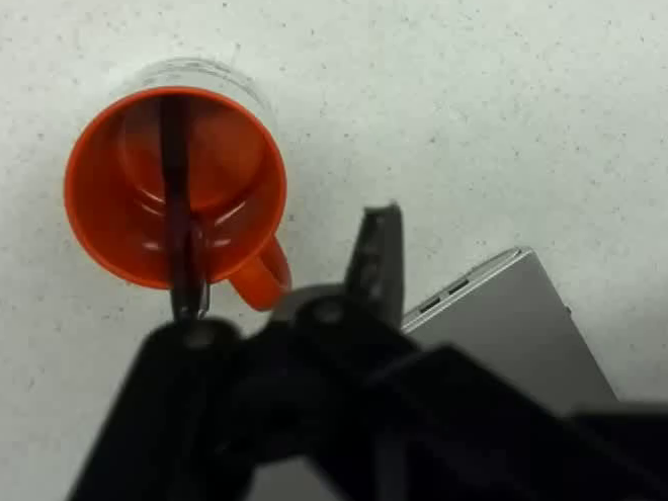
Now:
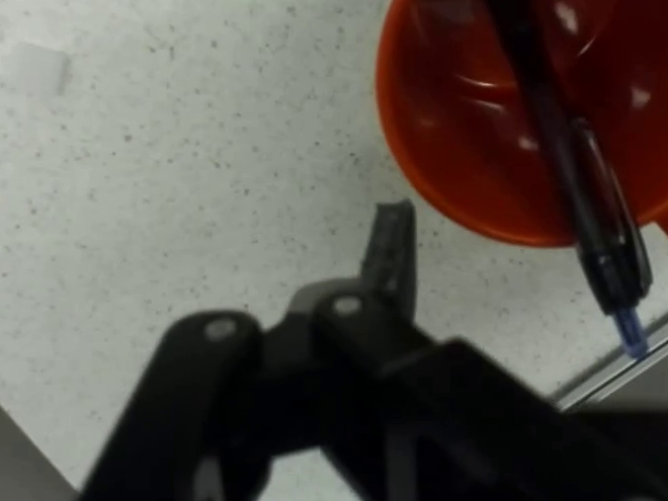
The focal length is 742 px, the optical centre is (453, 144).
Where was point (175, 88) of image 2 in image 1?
out of view
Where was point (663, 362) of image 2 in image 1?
hidden
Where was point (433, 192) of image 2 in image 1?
[86, 241]
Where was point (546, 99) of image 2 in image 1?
[178, 205]
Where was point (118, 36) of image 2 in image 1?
out of view
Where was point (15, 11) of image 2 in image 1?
out of view
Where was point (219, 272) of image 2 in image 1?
out of view
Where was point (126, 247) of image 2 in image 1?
out of view
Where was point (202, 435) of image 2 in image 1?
on the gripper
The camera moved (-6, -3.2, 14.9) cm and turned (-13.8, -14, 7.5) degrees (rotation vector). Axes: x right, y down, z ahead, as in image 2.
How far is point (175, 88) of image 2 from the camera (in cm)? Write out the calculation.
In image 1: out of view, so can't triangulate
Depth by eye: about 24.9 cm
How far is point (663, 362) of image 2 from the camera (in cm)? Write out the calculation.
In image 1: hidden, so can't triangulate
Depth by eye: about 29.4 cm
